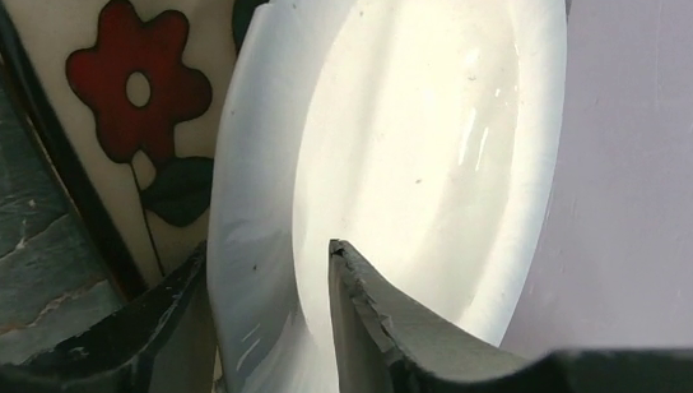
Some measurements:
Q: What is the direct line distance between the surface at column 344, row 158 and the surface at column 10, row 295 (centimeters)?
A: Somewhere around 10.4 centimeters.
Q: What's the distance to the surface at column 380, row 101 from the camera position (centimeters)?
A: Close to 18.9 centimeters.
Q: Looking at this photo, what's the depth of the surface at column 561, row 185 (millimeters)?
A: It's 450 millimeters away.
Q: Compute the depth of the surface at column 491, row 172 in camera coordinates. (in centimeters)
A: Depth: 24.2 centimeters.
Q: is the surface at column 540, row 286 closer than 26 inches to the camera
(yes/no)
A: Yes
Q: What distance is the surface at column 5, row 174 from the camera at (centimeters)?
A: 11.5 centimeters, roughly.
